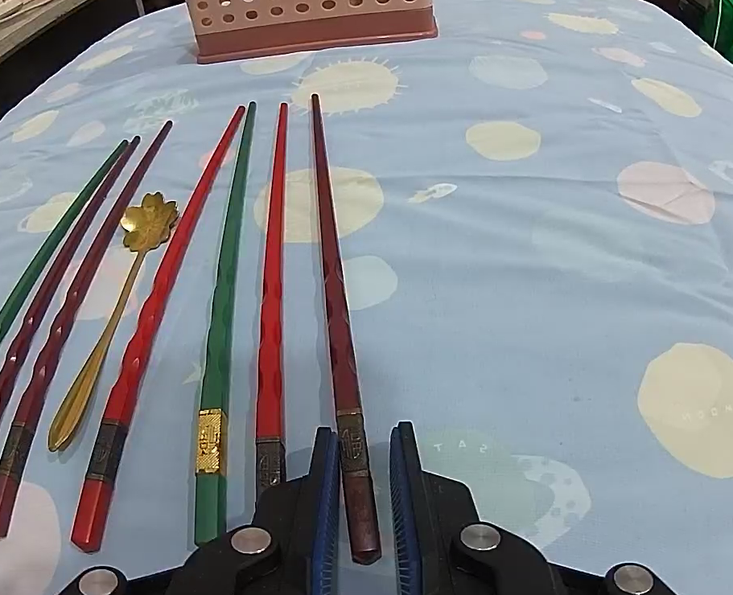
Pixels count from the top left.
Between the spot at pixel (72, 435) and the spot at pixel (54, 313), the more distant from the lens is the spot at pixel (54, 313).
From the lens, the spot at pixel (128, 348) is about 155 mm away.
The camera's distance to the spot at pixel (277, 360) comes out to 148 mm.
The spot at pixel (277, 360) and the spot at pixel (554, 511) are 90 mm apart.
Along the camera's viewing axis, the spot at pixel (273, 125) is 252 mm out.
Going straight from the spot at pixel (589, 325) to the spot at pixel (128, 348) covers 152 mm.
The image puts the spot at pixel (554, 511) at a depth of 111 mm.
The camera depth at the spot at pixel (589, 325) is 148 mm.
